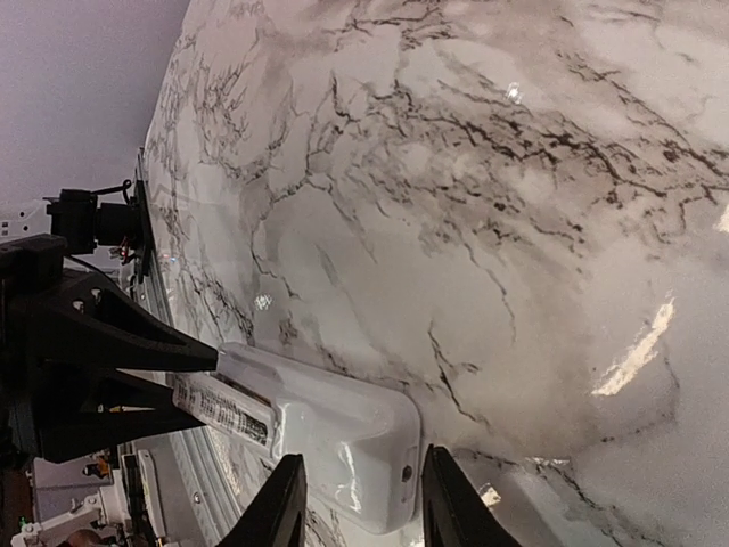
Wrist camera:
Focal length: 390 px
How far is the spot at <103, 341> located from the spot at <607, 460>?
A. 0.16 m
B. 0.08 m
C. 0.31 m
A. 0.16 m
The spot at <117, 532> farther than the spot at <285, 439> by?
A. 0.62 m
B. 0.39 m
C. 0.97 m
D. 0.25 m
A. 0.62 m
Compute the depth of the spot at <49, 494> in camera coordinates.
A. 2.20 m
B. 3.58 m
A. 2.20 m
Compute the depth of the spot at <103, 341> in camera coordinates.
A. 0.18 m
B. 0.12 m
B. 0.12 m
Distance, the spot at <285, 439> to the spot at <49, 494>?
A. 2.18 m
B. 1.28 m
C. 3.72 m
D. 6.35 m
C. 3.72 m
distance camera the spot at <72, 32>
A. 0.31 m
B. 0.44 m
B. 0.44 m
Tell me if the spot at <607, 460> is nearer to the camera than 0.15 m.
A. Yes
B. No
A. Yes
